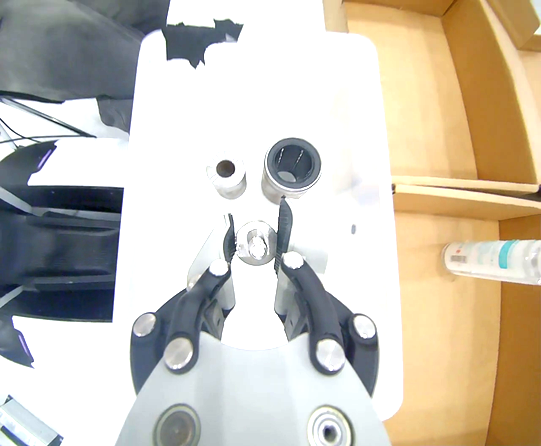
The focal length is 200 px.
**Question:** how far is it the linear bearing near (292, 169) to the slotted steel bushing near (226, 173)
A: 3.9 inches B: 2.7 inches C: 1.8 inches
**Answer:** B

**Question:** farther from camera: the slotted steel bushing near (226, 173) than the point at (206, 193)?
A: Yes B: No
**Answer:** B

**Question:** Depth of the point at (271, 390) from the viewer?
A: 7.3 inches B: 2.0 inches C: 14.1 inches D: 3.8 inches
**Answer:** B

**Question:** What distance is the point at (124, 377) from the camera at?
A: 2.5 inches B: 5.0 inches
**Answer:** B

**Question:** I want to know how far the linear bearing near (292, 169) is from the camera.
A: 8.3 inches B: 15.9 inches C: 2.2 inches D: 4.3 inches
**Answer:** A

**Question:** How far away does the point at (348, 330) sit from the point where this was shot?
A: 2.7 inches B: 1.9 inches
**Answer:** A

